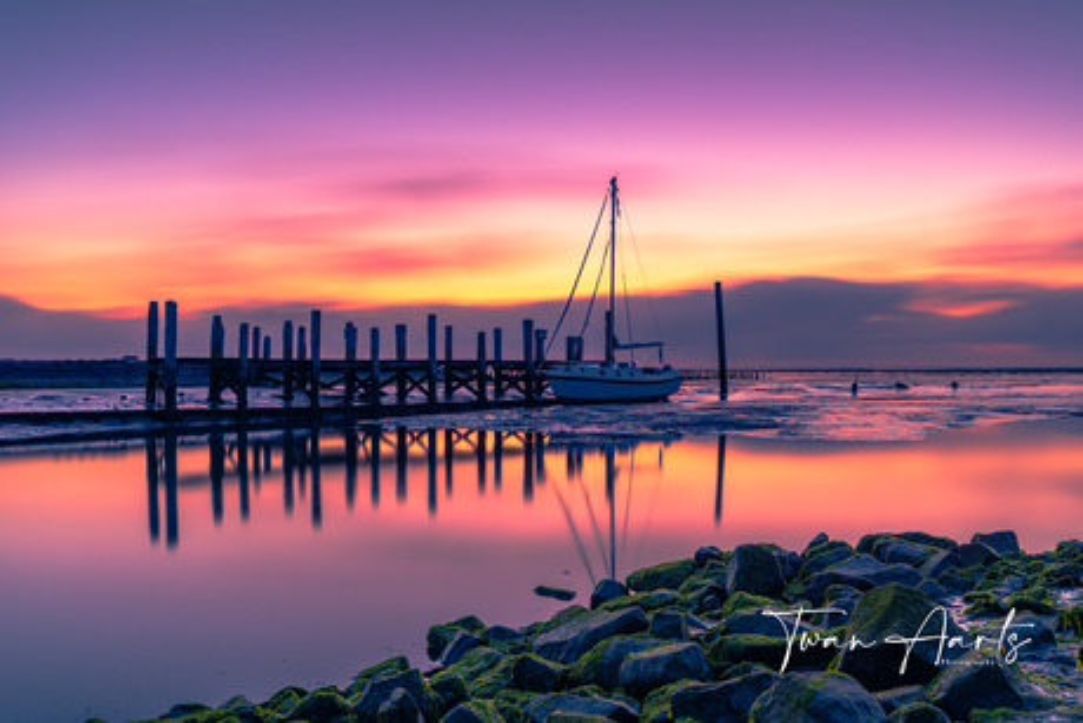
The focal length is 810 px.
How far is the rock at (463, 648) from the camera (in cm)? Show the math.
Endpoints: (439, 662), (478, 635)
Actual size: about 39.3 cm
Size in pixels = sqrt((478 - 439)^2 + (662 - 635)^2) = 47 px
Distance from the camera = focal length * actual size / size in pixels = 810 * 39.3 / 47 = 677.3 cm
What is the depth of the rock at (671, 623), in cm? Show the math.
Endpoints: (650, 626), (688, 626)
Actual size: about 29.3 cm
Size in pixels = 688 - 650 = 38 px
Distance from the camera = focal length * actual size / size in pixels = 810 * 29.3 / 38 = 624.6 cm
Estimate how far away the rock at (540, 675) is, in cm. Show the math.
Endpoints: (510, 673), (563, 673)
Actual size: about 37.6 cm
Size in pixels = 563 - 510 = 53 px
Distance from the camera = focal length * actual size / size in pixels = 810 * 37.6 / 53 = 574.6 cm
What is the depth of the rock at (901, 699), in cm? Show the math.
Endpoints: (879, 704), (925, 689)
Actual size: about 26.5 cm
Size in pixels = sqrt((925 - 879)^2 + (704 - 689)^2) = 48 px
Distance from the camera = focal length * actual size / size in pixels = 810 * 26.5 / 48 = 447.2 cm
